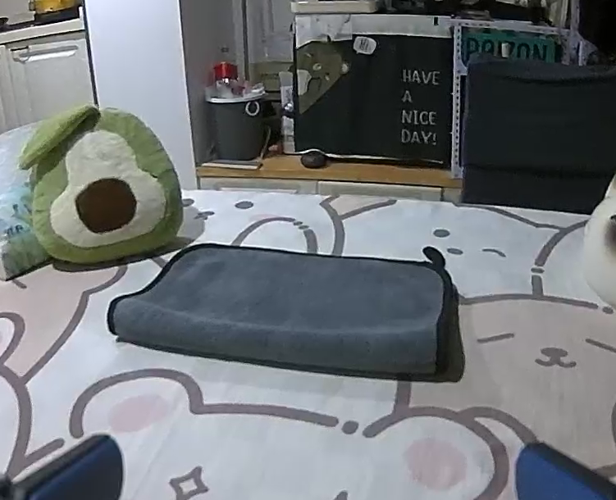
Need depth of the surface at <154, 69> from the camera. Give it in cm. approx. 232.4 centimetres
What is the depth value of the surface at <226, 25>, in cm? approx. 258.8 centimetres
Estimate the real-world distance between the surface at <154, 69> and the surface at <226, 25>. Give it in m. approx. 0.458 metres
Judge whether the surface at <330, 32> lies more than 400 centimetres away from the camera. no
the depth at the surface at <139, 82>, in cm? approx. 236.6 centimetres
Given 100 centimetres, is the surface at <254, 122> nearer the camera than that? no
